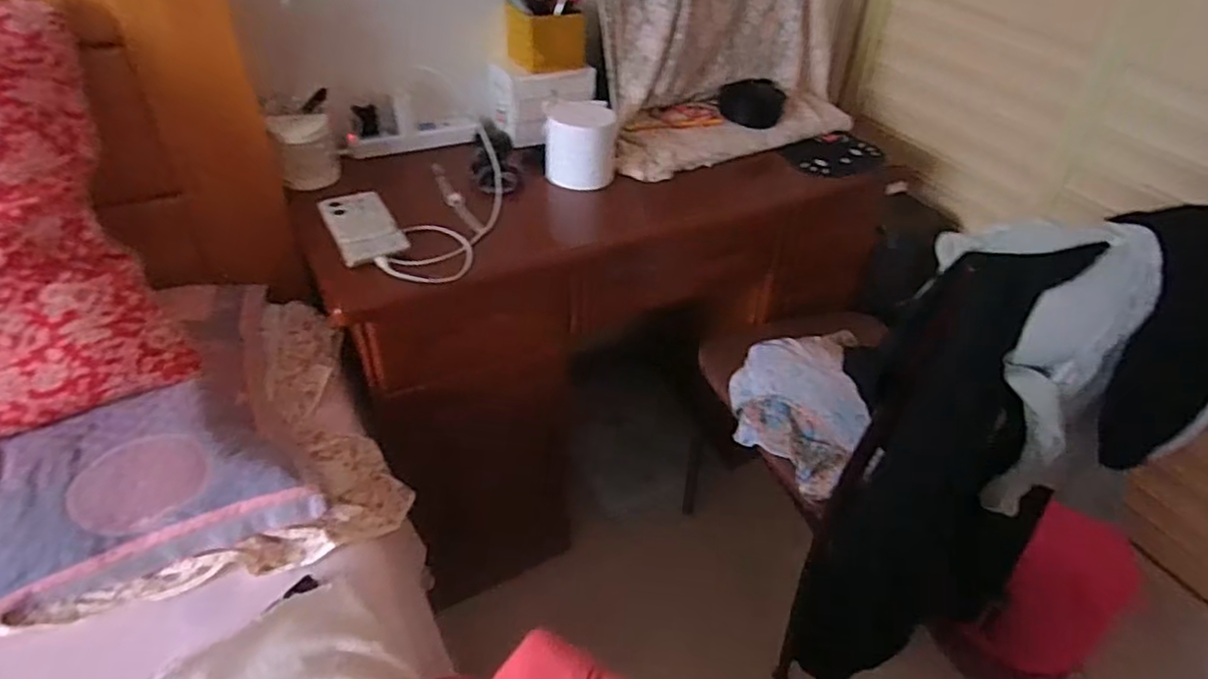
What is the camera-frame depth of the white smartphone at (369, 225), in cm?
89.1
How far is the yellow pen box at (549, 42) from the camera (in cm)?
113.1
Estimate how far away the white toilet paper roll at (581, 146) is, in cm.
106.5
